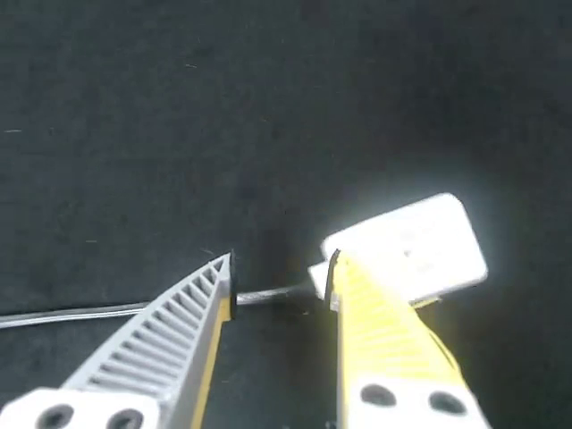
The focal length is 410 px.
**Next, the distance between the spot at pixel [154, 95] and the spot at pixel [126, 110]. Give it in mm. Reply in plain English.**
Around 13 mm, point to point.

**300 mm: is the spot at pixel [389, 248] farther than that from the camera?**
no

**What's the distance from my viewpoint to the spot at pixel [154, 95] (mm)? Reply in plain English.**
The depth is 174 mm.

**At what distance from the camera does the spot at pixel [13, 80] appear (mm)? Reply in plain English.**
175 mm from the camera.

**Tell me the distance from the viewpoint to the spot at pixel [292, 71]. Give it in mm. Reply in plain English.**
Roughly 177 mm from the viewpoint.

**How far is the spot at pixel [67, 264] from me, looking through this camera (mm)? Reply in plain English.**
Roughly 160 mm from the viewpoint.

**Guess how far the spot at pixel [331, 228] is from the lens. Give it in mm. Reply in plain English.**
164 mm or so.

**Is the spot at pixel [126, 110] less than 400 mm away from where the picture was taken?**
yes

